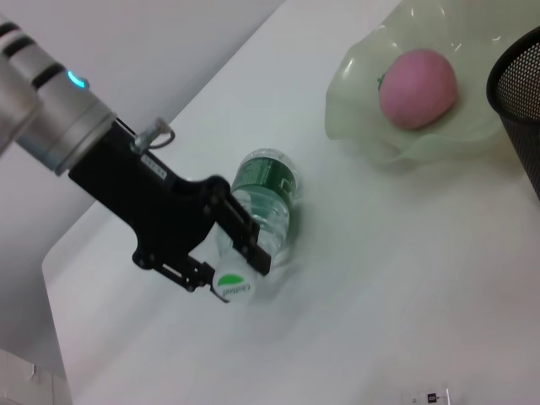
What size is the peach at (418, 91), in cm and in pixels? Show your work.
Actual span ≈ 6.0 cm
Edges: (392, 65), (442, 115)
Span in the image = √((442 - 392)² + (115 - 65)²) = 71 px
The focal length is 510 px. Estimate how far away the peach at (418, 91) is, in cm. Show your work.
Depth = focal length × actual span / span in the image = 510 × 6.0 / 71 = 43.1 cm
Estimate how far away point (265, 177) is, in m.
0.446
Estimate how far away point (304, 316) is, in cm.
40.5
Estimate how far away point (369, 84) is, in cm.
49.4
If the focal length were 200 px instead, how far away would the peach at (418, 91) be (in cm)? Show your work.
Depth = focal length × actual span / span in the image = 200 × 6.0 / 71 = 16.9 cm
